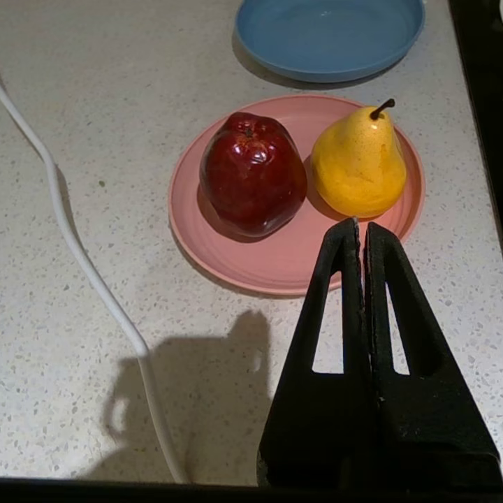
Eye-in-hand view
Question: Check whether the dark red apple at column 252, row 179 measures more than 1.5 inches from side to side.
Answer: Yes

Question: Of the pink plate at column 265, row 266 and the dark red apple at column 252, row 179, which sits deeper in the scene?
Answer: The pink plate

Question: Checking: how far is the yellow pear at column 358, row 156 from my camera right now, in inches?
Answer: 12 inches

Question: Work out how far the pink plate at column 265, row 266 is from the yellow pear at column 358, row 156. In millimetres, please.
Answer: 102 millimetres

